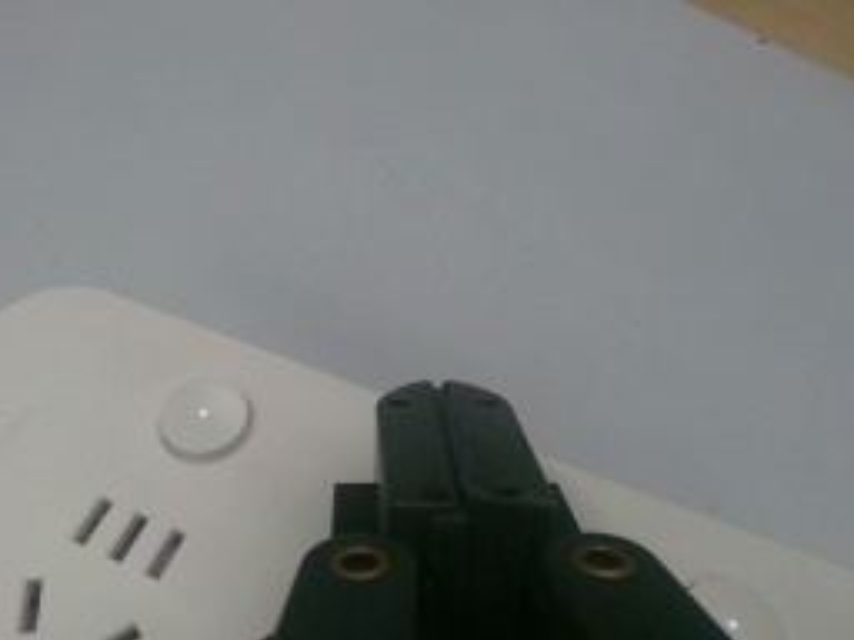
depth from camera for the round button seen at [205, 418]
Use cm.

11.3 centimeters

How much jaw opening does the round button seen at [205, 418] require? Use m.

0.015 meters

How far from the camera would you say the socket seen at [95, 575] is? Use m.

0.101 meters

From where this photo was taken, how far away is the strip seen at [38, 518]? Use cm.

10.6 centimeters

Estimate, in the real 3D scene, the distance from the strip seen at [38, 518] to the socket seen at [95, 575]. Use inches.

0.5 inches

